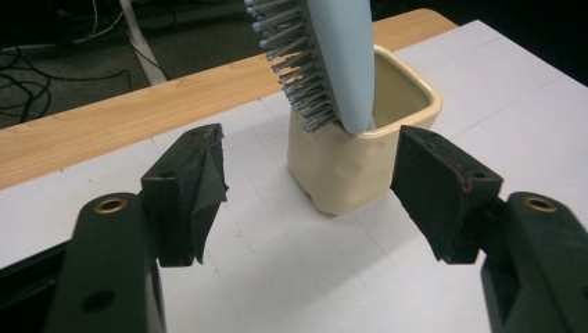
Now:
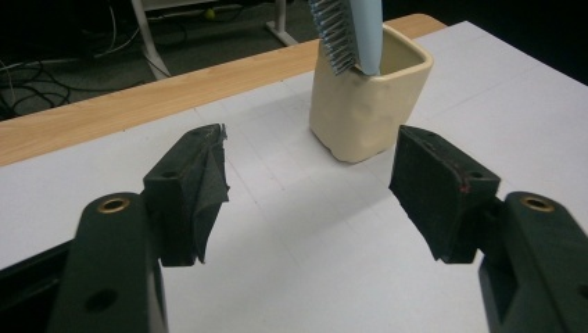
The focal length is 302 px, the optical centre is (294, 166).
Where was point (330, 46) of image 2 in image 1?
[299, 103]
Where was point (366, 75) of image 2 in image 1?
[352, 133]
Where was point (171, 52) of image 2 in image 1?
[159, 36]
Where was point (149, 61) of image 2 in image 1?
[134, 49]
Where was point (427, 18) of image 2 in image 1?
[434, 15]
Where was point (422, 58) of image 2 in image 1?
[428, 99]
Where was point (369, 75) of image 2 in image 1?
[355, 133]
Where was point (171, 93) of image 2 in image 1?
[128, 114]
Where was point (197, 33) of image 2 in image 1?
[187, 17]
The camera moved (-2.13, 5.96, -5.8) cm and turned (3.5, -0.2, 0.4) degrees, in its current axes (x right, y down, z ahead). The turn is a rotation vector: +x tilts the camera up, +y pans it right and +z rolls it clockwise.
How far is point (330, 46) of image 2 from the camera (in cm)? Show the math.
In image 1: (299, 103)
Lens distortion: small
Corrected for the turn = (299, 103) rotated by (-3.5, 0.2, -0.4) degrees = (300, 122)
Parallax in y = 122 − 46 = 76 px
Pixels from centre = 122 − 166 = -44 px
Depth = (focal length × move down − pixels from centre × move ahead) / parallax = (302 × 5.96 − (-44) × (-5.8)) / 76 = (1799.92 − 255.2) / 76 = 1544.72 / 76 = 20.3 cm
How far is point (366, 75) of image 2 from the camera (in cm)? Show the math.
In image 1: (352, 133)
Lens distortion: small
Corrected for the turn = (352, 133) rotated by (-3.5, 0.2, -0.4) degrees = (353, 151)
Parallax in y = 151 − 75 = 76 px
Pixels from centre = 151 − 166 = -15 px
Depth = (focal length × move down − pixels from centre × move ahead) / parallax = (302 × 5.96 − (-15) × (-5.8)) / 76 = (1799.92 − 87) / 76 = 1712.92 / 76 = 22.5 cm
